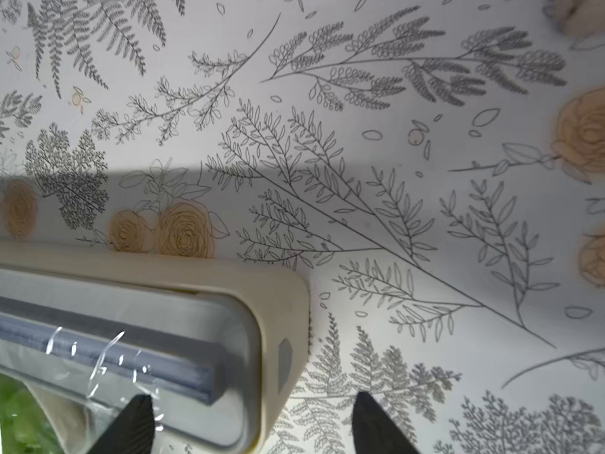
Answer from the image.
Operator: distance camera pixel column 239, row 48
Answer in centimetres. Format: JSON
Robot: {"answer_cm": 16.1}
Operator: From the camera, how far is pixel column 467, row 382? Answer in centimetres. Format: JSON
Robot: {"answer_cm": 14.4}
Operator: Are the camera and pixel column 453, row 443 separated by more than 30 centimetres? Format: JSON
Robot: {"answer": false}
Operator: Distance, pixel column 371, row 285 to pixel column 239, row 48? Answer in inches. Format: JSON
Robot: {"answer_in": 4.8}
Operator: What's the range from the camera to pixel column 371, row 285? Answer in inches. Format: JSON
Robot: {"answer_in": 6.0}
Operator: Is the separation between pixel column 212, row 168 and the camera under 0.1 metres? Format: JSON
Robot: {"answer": false}
